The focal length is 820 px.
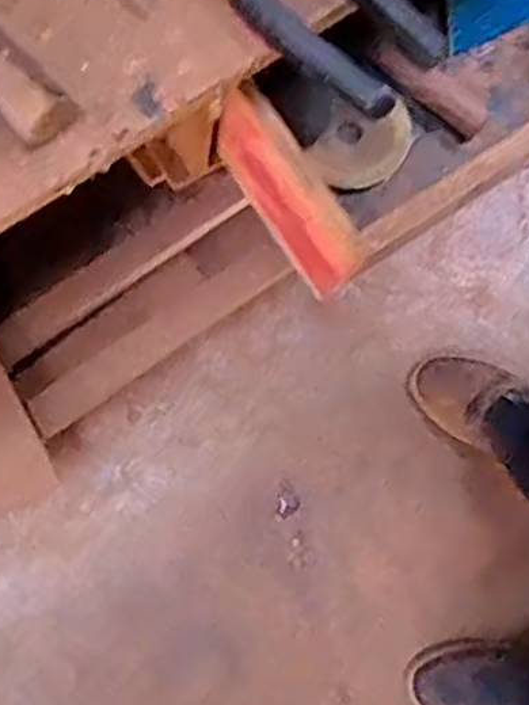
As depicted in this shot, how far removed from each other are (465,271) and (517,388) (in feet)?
0.51

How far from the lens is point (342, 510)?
40.06 inches

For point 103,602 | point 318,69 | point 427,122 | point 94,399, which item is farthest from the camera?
point 103,602

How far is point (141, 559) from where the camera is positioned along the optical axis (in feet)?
3.21

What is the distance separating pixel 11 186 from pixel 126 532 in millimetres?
705

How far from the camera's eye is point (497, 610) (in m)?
1.03

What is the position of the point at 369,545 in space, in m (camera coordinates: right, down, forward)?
(0.125, 0.231, 1.021)

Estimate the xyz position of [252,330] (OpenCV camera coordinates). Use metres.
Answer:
(-0.015, -0.028, 1.014)

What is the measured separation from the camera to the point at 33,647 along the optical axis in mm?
939

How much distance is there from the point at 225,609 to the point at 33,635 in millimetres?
222

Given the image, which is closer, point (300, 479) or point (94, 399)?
point (94, 399)

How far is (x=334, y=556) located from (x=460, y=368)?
27.3 centimetres

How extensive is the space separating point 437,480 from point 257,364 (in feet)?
0.85

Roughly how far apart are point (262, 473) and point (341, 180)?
553mm

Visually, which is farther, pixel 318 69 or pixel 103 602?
pixel 103 602

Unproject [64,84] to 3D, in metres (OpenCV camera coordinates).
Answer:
(-0.085, -0.114, 0.338)

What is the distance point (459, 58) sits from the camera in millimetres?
543

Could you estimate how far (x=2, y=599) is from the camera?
0.94 metres

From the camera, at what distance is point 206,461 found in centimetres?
100.5

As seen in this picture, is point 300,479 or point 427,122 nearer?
point 427,122

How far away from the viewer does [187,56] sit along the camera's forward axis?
0.34 meters

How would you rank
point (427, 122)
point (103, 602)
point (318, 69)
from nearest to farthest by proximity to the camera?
point (318, 69), point (427, 122), point (103, 602)

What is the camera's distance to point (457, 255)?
3.437 feet
